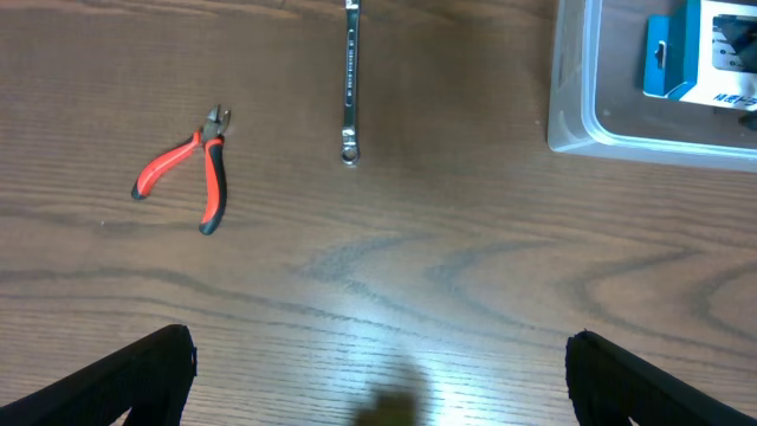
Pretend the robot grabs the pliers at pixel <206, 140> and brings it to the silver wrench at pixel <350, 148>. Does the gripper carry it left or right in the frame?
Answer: right
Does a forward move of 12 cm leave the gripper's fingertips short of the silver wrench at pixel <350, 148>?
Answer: yes
